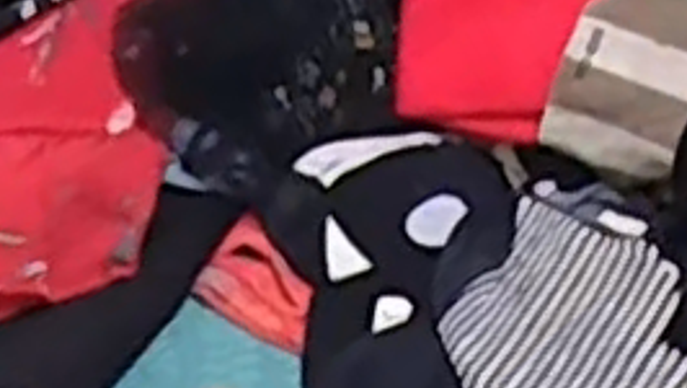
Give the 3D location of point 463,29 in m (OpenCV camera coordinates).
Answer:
(0.055, -0.075, 0.676)

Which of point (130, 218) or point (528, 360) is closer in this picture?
point (528, 360)

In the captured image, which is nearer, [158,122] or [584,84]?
[584,84]

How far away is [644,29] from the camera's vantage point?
1.972 feet

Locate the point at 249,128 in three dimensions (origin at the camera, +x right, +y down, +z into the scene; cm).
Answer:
(-4.3, -3.0, 67.8)

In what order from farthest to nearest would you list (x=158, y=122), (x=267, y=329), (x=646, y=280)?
1. (x=158, y=122)
2. (x=267, y=329)
3. (x=646, y=280)

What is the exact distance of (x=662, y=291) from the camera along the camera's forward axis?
1.838 ft

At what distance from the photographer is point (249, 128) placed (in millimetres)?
678

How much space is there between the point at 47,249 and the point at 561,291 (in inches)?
8.68

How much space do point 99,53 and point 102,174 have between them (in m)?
0.07

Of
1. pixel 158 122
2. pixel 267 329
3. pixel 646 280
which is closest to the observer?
pixel 646 280

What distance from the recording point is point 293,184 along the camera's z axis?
67.1 cm

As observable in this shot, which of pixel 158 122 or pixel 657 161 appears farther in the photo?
pixel 158 122

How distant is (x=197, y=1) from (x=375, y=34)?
8.3cm

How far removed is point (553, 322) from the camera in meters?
0.57

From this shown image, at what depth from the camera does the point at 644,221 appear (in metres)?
0.59

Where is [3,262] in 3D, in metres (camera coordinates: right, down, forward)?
(-0.144, 0.029, 0.643)

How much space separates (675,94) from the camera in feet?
1.94

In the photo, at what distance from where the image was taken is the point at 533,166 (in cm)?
64.8

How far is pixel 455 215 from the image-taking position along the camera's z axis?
64.7 cm

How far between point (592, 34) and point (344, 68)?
0.417 feet

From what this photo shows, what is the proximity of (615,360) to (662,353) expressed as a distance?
1.8cm

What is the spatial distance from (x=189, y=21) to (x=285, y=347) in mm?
162
